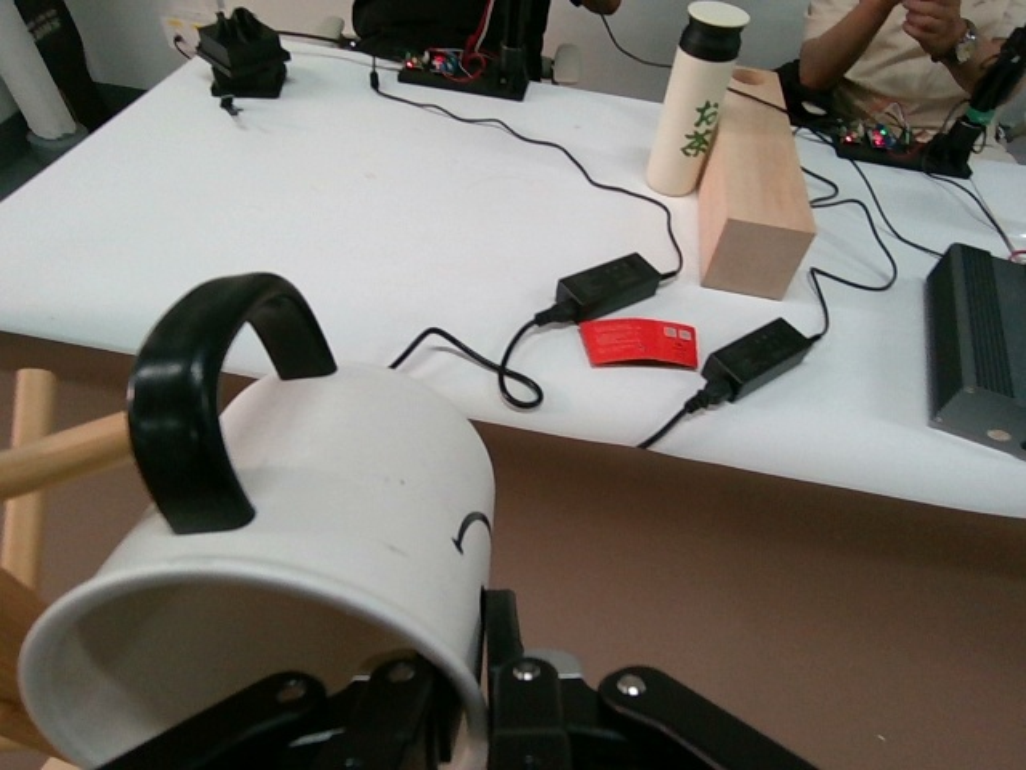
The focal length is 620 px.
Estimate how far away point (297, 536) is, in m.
0.109
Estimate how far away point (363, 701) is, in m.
0.109
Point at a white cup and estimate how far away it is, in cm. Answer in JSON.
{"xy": [358, 565], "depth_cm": 10.9}
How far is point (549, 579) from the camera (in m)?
0.450
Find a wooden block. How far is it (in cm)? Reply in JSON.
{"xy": [757, 225], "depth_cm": 62.1}
